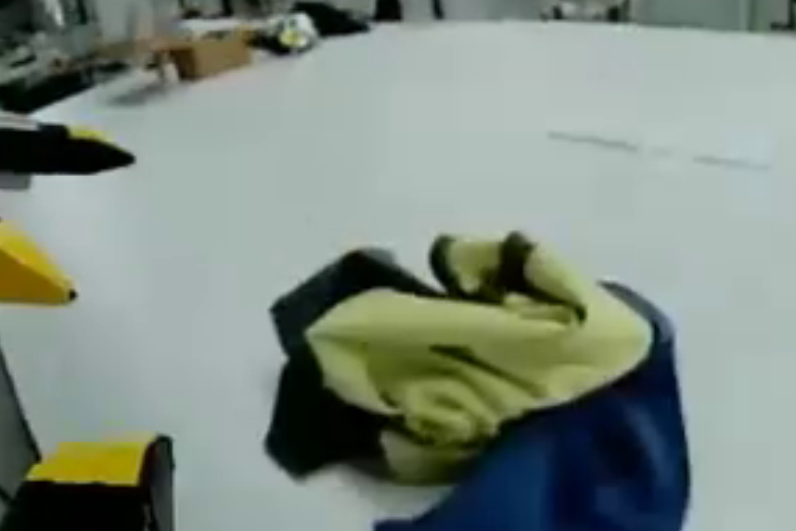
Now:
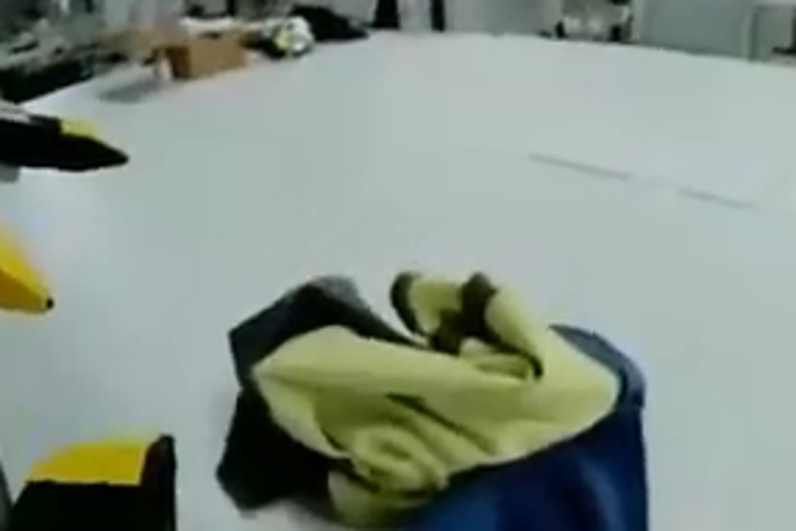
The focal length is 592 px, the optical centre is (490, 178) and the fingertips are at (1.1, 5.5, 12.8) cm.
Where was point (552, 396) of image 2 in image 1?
[593, 342]
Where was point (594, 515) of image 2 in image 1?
[638, 453]
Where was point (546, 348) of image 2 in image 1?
[587, 295]
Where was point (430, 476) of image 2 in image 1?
[481, 426]
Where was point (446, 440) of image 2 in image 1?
[495, 388]
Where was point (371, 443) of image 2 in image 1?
[424, 396]
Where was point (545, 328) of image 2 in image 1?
[583, 278]
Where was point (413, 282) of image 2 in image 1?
[452, 244]
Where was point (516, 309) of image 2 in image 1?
[553, 262]
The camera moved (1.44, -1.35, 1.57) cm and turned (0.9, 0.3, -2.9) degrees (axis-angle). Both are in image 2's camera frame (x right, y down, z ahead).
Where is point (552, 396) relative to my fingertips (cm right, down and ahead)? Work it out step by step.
In image 1: (593, 342)
Lens distortion: too large to triangulate
Estimated depth ≈ 23.1 cm
Right of the camera ≈ 2.6 cm
Down from the camera ≈ 9.0 cm
Offset = (right, down, depth) − fingertips = (2.6, 9.0, 23.1) − (1.1, 5.5, 12.8) = (1.5, 3.5, 10.3) cm
Between the fingers? no
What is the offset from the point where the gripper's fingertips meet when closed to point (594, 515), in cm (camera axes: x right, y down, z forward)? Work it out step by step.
In image 1: (638, 453)
Lens distortion: too large to triangulate
Estimated depth ≈ 22.2 cm
Right of the camera ≈ 4.5 cm
Down from the camera ≈ 14.5 cm
Offset = (right, down, depth) − fingertips = (4.5, 14.5, 22.2) − (1.1, 5.5, 12.8) = (3.4, 9.0, 9.4) cm
Between the fingers? no
